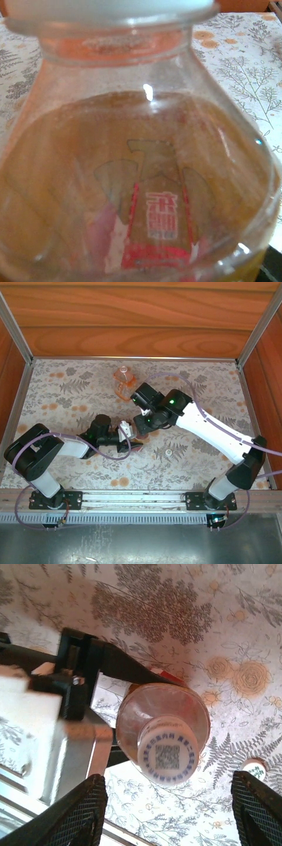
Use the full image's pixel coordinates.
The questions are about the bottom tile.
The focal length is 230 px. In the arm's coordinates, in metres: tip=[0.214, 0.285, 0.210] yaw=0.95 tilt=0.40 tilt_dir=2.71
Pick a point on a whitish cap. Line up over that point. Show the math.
Whitish cap: at (168, 751)
Going straight down, the gripper lands at: (171, 772)
Error right in the image ≈ -0.002 m
Error up in the image ≈ 0.010 m
Image right, in the arm's axes = (cos(yaw), sin(yaw)) = (cos(0.95), sin(0.95)) = (0.582, 0.813)
Image up, in the arm's axes = (-sin(yaw), cos(yaw)) = (-0.813, 0.582)
Move = error right × image right + error up × image up = -0.002 × (0.582, 0.813) + 0.010 × (-0.813, 0.582) = (-0.009, 0.004) m
New position = tip + move = (0.214, 0.285) + (-0.009, 0.004) = (0.205, 0.289) m
Distance to move = √((-0.009)² + 0.004²) = 0.010 m
Already lined up (within 0.02 m)? 0.010 < 0.02, so yes
